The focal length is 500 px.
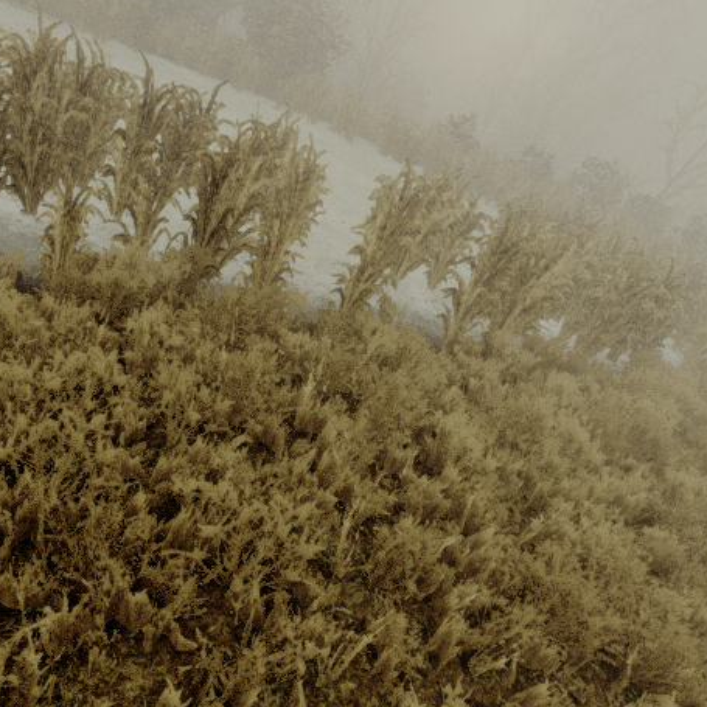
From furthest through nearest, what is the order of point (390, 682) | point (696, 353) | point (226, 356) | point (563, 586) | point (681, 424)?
point (696, 353) > point (681, 424) > point (226, 356) > point (563, 586) > point (390, 682)

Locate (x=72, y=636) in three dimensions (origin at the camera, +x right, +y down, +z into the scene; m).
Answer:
(-1.38, 1.37, 2.39)

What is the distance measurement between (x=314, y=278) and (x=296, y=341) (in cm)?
266

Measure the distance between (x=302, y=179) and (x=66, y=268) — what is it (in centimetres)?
375

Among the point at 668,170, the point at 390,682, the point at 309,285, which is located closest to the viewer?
the point at 390,682

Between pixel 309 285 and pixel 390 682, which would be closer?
pixel 390 682

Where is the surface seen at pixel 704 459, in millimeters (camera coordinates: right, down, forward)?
(4280, 1279, 6447)

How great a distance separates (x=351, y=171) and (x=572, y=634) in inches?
588

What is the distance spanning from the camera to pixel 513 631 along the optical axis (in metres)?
3.13

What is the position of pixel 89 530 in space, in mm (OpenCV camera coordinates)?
(-1335, 887, 2454)

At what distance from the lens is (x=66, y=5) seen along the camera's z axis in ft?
59.9

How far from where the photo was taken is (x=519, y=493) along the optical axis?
5.01 metres

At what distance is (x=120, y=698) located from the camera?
91.8 inches

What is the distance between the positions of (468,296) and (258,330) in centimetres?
301

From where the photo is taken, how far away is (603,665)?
3.73 metres

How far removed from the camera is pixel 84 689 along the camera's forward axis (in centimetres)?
230

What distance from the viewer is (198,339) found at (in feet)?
13.9

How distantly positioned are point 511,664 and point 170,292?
160 inches

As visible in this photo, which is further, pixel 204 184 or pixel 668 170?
pixel 668 170

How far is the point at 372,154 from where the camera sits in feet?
67.2

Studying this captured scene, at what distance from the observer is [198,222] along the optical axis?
16.2 ft

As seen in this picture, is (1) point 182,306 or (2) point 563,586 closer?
(2) point 563,586

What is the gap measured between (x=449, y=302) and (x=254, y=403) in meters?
5.82
